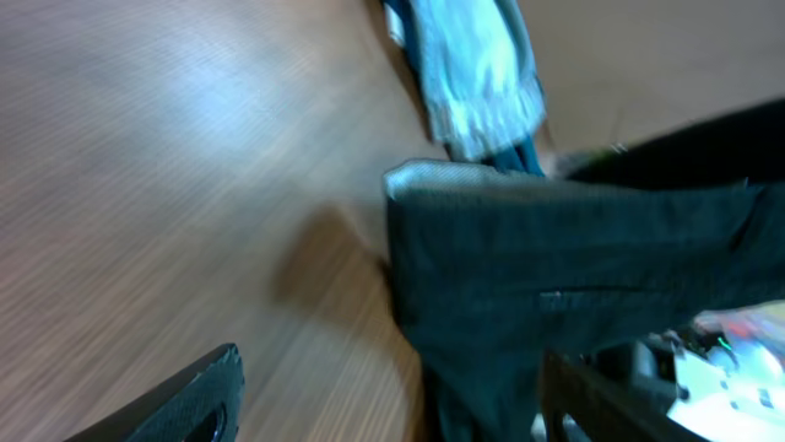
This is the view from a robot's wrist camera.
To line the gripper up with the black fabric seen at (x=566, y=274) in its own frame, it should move 10.5 cm to the right and 6.2 cm down.
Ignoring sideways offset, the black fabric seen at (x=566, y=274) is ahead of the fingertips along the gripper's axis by 13.2 cm.
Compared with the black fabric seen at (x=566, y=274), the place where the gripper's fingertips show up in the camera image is lower.
